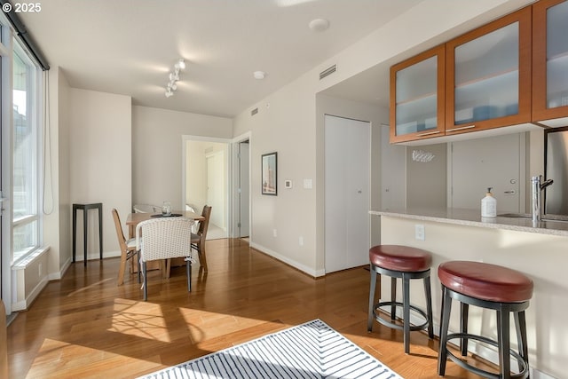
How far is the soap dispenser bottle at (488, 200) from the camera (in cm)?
189.3
